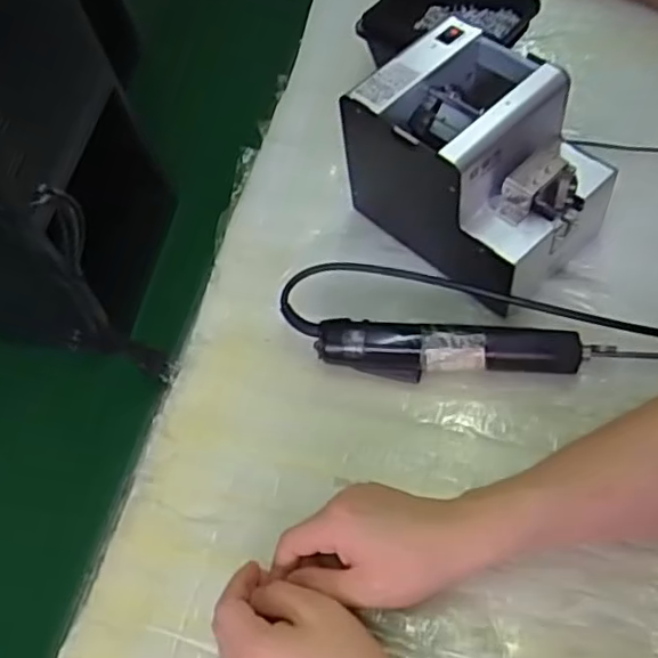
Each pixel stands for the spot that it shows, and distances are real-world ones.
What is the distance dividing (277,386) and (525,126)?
281 mm

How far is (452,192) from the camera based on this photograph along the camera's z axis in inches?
20.93

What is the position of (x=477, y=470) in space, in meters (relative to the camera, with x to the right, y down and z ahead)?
(0.108, 0.103, 0.536)

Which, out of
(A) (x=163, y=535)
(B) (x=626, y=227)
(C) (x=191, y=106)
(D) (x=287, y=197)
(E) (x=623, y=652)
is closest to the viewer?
(E) (x=623, y=652)

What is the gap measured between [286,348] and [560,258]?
24.4 centimetres

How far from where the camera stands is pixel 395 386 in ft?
1.907

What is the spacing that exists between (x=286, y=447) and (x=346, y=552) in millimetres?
122

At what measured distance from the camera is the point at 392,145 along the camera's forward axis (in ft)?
1.805

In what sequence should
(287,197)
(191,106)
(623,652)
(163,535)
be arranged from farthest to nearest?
(191,106) > (287,197) > (163,535) > (623,652)

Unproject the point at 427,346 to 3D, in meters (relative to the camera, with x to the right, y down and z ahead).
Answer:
(0.076, 0.013, 0.563)

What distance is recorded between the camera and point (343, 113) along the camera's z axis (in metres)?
0.578

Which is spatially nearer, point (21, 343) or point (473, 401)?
point (473, 401)

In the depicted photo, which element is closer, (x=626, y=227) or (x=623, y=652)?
(x=623, y=652)

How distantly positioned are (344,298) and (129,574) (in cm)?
27.2

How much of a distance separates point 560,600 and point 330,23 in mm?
646

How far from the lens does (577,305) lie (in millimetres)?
605

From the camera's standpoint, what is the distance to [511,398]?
568 millimetres

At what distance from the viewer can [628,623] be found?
474mm

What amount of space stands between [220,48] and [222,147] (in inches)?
10.32

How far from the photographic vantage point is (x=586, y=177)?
564 mm

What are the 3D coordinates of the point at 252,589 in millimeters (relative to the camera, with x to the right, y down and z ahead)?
(-50, 169, 475)

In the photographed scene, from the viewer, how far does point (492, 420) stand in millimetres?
558

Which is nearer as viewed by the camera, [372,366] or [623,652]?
[623,652]
